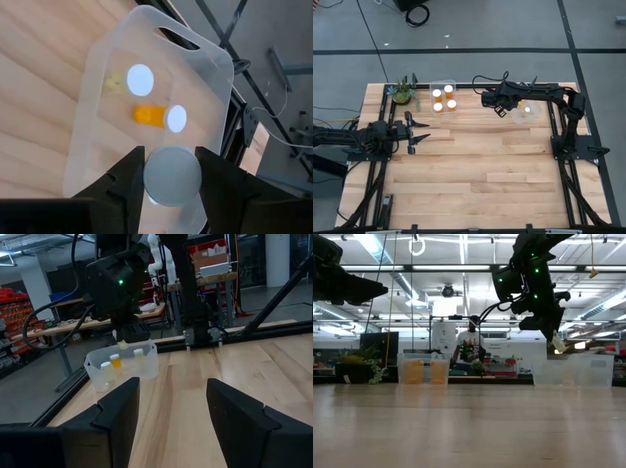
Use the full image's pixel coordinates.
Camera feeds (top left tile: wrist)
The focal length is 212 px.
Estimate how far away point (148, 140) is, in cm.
27.0
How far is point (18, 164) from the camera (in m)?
0.186
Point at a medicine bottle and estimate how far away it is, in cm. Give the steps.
Pixel: (172, 175)
Edge pixels: (172, 146), (172, 206)
Size in the image = 206 - 146 = 60 px
True size ~ 2.6 cm
Distance from the camera = focal length * true size / size in the image = 212 * 2.6 / 60 = 9.2 cm
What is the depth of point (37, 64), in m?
0.188
